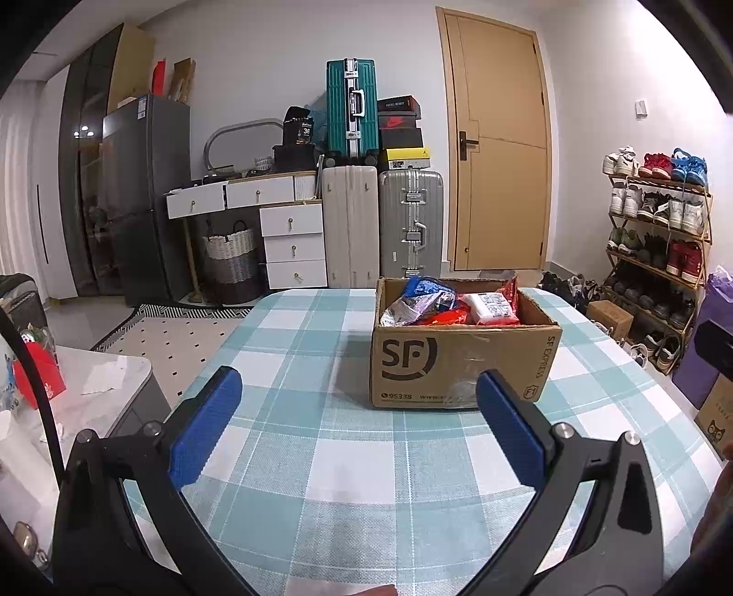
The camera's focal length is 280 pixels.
When you look at this photo, can you tell me which of the two, the spot at pixel (x=346, y=280) or the spot at pixel (x=536, y=240), is positioned farther away from the camera that took it?
=> the spot at pixel (x=536, y=240)
What margin of depth does the spot at pixel (x=240, y=103) have over the spot at pixel (x=238, y=497), in m?
=> around 1.58 m
Estimate depth: the spot at pixel (x=517, y=433). [m]
=> around 0.07 m
